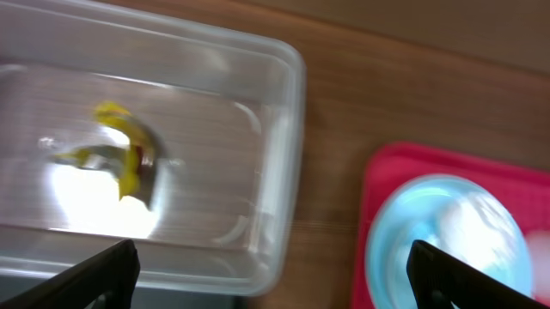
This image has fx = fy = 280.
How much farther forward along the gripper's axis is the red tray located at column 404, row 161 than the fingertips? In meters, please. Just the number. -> 0.211
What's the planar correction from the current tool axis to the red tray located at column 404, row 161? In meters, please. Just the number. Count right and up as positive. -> [0.147, -0.074]
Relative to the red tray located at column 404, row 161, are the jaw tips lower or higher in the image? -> lower
